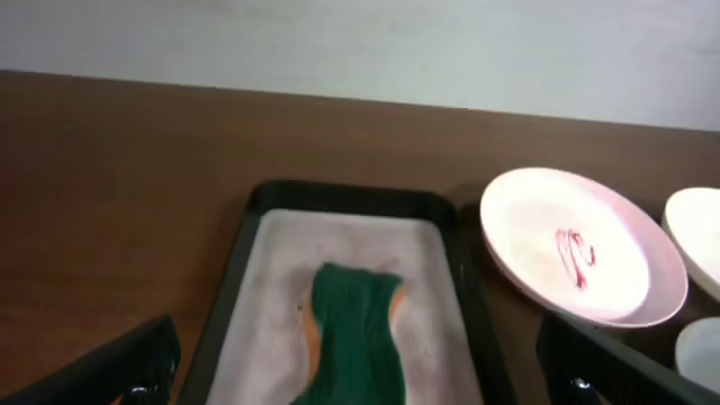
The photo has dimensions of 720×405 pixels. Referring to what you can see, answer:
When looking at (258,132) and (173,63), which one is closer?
(258,132)

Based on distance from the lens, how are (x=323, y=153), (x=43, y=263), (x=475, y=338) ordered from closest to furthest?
(x=475, y=338)
(x=43, y=263)
(x=323, y=153)

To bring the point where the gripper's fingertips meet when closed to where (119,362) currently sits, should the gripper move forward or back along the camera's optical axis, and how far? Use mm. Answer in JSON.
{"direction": "back", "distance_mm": 23}

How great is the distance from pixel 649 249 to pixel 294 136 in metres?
0.421

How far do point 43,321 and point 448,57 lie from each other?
57.5cm

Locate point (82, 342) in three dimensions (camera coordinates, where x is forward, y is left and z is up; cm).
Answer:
(24.5, 18.9, -9.5)

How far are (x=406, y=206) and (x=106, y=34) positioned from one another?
511 millimetres

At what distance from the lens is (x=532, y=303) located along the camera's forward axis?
1.035ft

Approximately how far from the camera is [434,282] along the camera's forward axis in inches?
12.17

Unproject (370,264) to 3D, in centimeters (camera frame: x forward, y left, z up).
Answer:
(31.8, -0.8, -5.3)

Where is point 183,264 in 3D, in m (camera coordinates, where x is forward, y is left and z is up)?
(0.305, 0.149, -0.052)

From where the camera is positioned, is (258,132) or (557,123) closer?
(258,132)

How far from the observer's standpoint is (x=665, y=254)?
1.129 feet

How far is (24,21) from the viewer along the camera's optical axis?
1.674ft

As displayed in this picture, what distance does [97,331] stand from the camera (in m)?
0.252

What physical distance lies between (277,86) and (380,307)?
0.450 metres

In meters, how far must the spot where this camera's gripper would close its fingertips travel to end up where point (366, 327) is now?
0.157

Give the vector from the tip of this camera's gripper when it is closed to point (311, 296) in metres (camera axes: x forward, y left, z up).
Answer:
(0.165, 0.035, -0.032)

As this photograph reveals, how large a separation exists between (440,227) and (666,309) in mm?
196

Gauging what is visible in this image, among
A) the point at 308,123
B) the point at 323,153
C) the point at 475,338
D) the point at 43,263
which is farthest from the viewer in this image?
the point at 308,123

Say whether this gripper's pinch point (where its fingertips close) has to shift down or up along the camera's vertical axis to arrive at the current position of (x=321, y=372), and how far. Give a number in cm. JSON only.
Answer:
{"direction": "down", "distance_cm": 6.8}

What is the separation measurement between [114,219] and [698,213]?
61.5cm

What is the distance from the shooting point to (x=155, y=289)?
0.931 feet

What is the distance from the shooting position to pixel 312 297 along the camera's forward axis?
0.258 metres

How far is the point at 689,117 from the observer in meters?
0.664

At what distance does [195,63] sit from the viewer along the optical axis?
559mm

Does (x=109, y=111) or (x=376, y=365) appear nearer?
(x=376, y=365)
